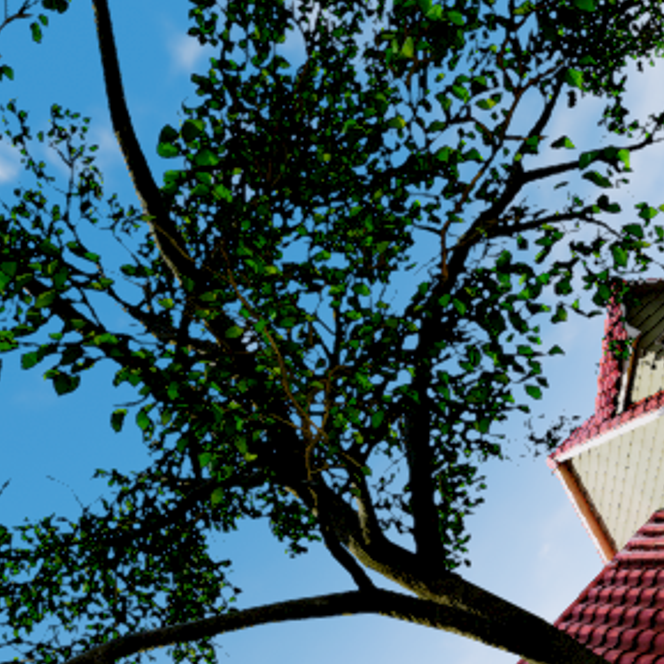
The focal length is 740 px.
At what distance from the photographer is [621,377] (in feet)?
49.0

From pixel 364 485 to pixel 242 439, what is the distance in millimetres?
3115

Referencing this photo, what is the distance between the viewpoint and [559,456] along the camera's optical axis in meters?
17.1

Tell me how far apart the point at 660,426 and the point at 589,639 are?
463 cm

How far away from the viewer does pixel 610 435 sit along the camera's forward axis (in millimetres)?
15228

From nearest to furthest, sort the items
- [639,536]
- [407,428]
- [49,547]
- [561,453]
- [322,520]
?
[322,520]
[407,428]
[49,547]
[639,536]
[561,453]

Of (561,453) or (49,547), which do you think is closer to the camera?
(49,547)

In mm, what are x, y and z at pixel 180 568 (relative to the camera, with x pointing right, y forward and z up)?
(-2570, 12540, -4117)

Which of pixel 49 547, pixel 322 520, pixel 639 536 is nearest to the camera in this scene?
pixel 322 520

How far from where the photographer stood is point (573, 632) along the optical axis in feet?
43.0

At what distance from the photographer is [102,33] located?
11554 millimetres

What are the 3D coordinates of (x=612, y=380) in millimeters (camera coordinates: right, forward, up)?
(6161, 15533, -1069)

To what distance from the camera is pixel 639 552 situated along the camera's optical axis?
1425 cm

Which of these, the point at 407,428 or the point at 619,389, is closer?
the point at 407,428

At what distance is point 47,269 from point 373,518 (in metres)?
5.78

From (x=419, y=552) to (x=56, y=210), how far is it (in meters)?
8.59

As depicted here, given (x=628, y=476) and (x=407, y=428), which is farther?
(x=628, y=476)

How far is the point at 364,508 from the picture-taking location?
9.35 meters

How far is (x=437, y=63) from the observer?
11320 mm

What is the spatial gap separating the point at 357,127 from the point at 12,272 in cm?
246

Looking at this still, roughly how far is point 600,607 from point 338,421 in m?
9.76

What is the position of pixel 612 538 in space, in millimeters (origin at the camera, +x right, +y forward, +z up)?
(7242, 17550, -5293)

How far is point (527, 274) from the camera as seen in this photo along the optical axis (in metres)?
5.62
